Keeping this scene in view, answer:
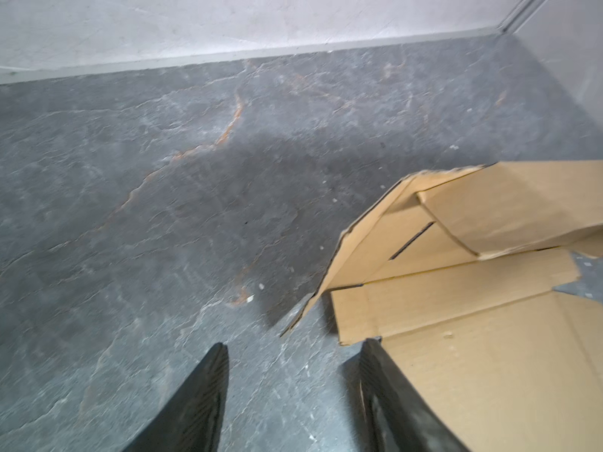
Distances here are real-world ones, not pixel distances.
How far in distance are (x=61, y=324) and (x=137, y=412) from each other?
0.268 feet

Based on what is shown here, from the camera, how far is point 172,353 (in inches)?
7.82

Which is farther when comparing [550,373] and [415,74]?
[415,74]

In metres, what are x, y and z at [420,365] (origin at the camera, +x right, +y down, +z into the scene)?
(0.113, 0.125, 0.252)

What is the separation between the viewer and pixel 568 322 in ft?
1.087

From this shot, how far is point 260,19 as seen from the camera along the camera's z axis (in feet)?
1.077

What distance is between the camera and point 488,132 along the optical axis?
0.435 metres

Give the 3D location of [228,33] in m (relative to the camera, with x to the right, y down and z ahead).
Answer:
(-0.096, -0.238, 0.322)

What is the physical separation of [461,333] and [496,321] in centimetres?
5.6

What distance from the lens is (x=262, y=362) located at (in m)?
0.216

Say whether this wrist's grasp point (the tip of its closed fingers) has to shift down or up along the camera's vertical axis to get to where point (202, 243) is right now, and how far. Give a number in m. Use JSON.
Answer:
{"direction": "up", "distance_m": 0.032}

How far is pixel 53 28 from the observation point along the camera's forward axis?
235 mm

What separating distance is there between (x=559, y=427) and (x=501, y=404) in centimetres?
7.2

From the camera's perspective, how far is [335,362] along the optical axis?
0.233 m

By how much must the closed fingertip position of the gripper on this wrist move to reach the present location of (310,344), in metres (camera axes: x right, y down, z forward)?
(0.011, 0.052, 0.135)

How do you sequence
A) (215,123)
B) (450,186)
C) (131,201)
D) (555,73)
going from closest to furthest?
(450,186) → (131,201) → (215,123) → (555,73)

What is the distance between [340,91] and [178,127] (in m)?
0.226

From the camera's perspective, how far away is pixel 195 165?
0.257 metres

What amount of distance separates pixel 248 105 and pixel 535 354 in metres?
0.427

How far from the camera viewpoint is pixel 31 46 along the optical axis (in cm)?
23.7

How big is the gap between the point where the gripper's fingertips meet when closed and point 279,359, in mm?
138

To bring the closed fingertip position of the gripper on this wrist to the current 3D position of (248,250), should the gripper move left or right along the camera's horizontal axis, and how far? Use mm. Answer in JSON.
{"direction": "left", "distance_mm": 48}

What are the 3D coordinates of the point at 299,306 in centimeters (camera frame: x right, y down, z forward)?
(-0.2, 6.9, 24.0)

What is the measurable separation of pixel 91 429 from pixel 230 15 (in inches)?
15.85

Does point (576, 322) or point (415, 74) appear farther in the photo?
point (415, 74)

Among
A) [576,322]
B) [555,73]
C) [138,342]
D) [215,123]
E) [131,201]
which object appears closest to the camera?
[138,342]

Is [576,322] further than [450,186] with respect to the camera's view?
Yes
